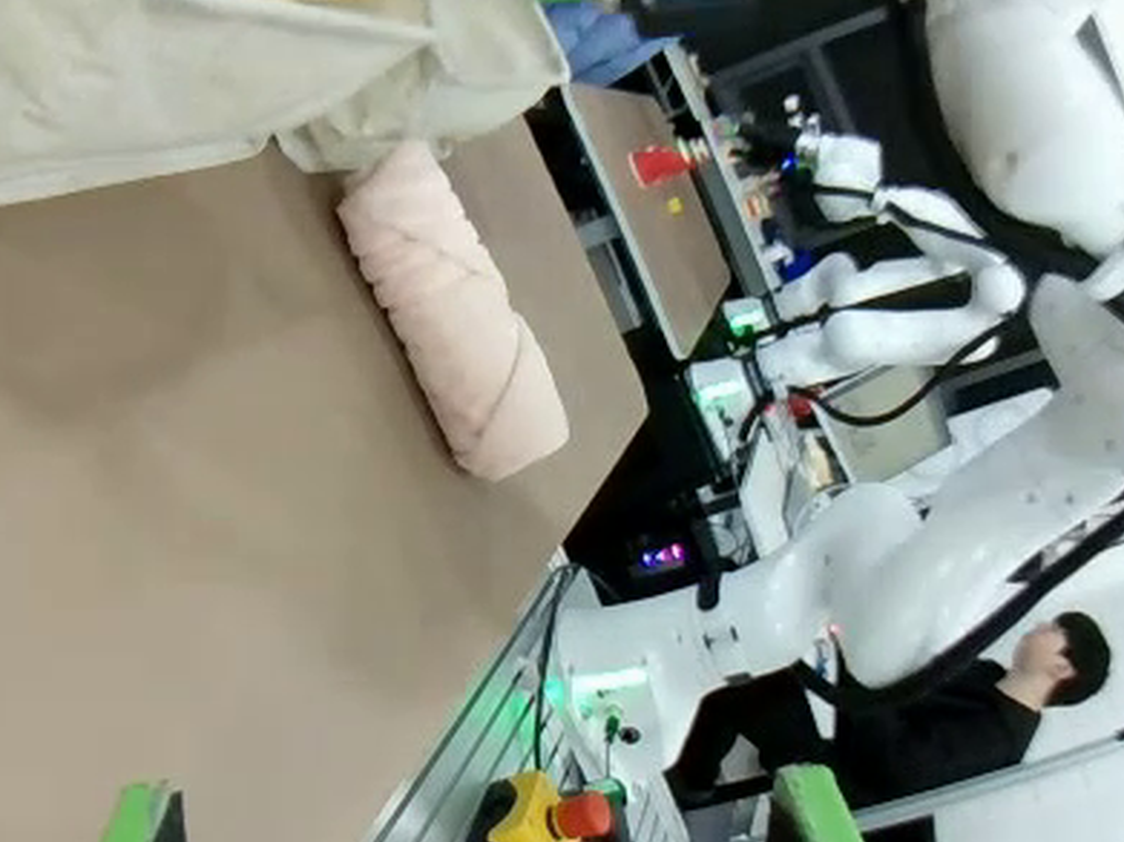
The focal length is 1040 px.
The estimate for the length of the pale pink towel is 20.9 centimeters.
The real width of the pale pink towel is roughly 7.5 centimeters.
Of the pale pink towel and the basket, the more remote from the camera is the pale pink towel.
